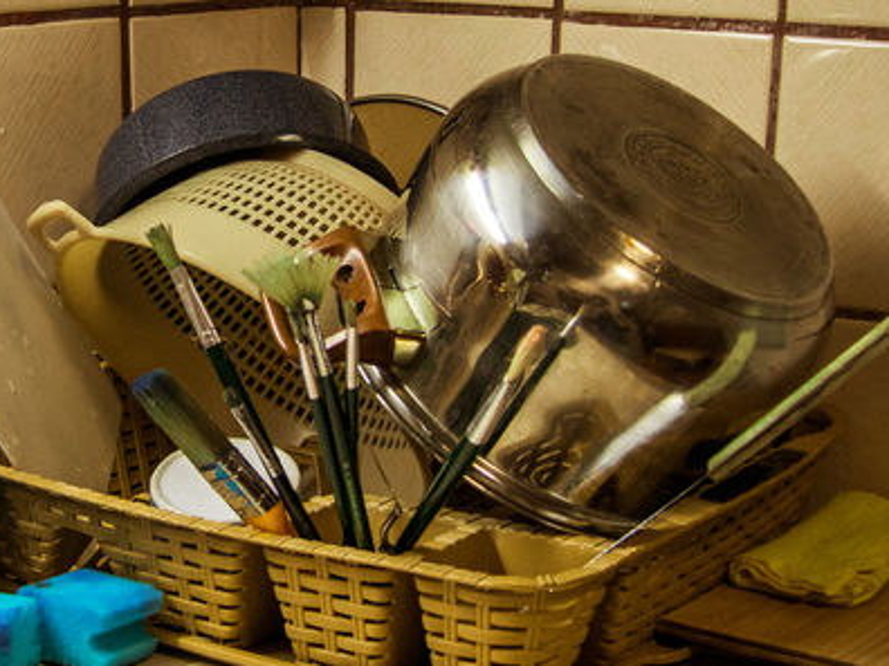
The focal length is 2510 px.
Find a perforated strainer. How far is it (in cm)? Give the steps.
Pixel: (218, 263)
Opposite edges: (43, 205), (420, 465)
Apparent size = √((420 − 43)² + (465 − 205)²) = 458 px
Real size ≈ 24.3 cm
Depth = focal length × real size ÷ apparent size = 2510 × 24.3 ÷ 458 = 133.2 cm
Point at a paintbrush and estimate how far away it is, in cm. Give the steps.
Pixel: (230, 377)
Opposite edges: (153, 227), (315, 539)
Apparent size = √((315 − 153)² + (539 − 227)²) = 352 px
Real size ≈ 17.1 cm
Depth = focal length × real size ÷ apparent size = 2510 × 17.1 ÷ 352 = 121.9 cm
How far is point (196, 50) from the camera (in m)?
1.513
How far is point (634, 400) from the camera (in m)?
1.182
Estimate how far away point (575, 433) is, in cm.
119.5
